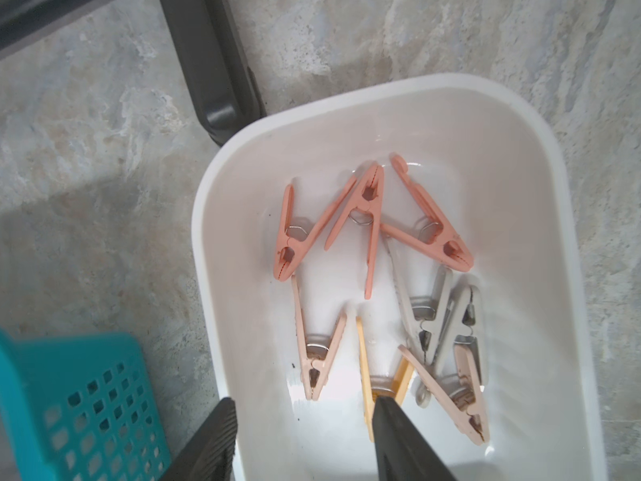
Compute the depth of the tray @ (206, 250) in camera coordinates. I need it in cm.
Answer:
13 cm
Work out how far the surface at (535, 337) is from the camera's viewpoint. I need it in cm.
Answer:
14 cm
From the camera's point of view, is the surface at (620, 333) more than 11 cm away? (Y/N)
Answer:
Y
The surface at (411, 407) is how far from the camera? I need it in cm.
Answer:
18 cm
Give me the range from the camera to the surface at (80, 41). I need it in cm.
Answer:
20 cm
